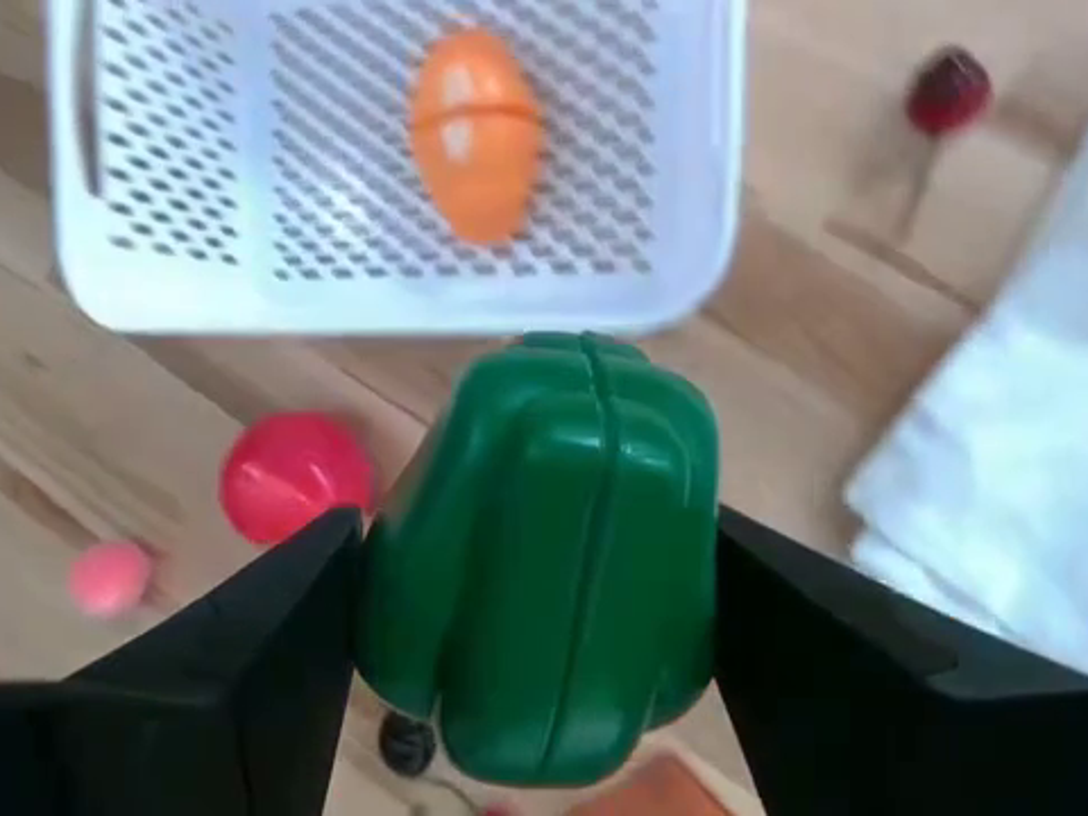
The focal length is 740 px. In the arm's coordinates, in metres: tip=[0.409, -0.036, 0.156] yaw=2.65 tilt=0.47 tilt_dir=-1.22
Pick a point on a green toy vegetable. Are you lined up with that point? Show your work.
Green toy vegetable: at (542, 558)
Spot straight below the gripper: (536, 533)
Offset right in the image ≈ 0.008 m
Offset up in the image ≈ 0.003 m
Image right, in the arm's axes = (cos(yaw), sin(yaw)) = (cos(2.65), sin(2.65)) = (-0.882, 0.472)
Image up, in the arm's axes = (-sin(yaw), cos(yaw)) = (-0.472, -0.882)
Move = offset right · image right + offset up · image up = 0.008 · (-0.882, 0.472) + 0.003 · (-0.472, -0.882) = (-0.008, 0.001) m
Target = tip + move = (0.409, -0.036) + (-0.008, 0.001) = (0.401, -0.035) m
Distance to move = √((-0.008)² + 0.001²) = 0.008 m
Lined up (within 0.02 m)? 0.008 < 0.02, so yes
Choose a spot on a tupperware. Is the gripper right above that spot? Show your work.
Tupperware: at (388, 291)
Spot straight below the gripper: (536, 533)
Offset right in the image ≈ -0.099 m
Offset up in the image ≈ 0.054 m
Image right, in the arm's axes = (cos(yaw), sin(yaw)) = (cos(2.65), sin(2.65)) = (-0.882, 0.472)
Image up, in the arm's axes = (-sin(yaw), cos(yaw)) = (-0.472, -0.882)
Move = offset right · image right + offset up · image up = -0.099 · (-0.882, 0.472) + 0.054 · (-0.472, -0.882) = (0.062, -0.094) m
Target = tip + move = (0.409, -0.036) + (0.062, -0.094) = (0.471, -0.130) m
Distance to move = √(0.062² + (-0.094)²) = 0.113 m
Lined up (within 0.02 m)? 0.113 ≥ 0.02, so no
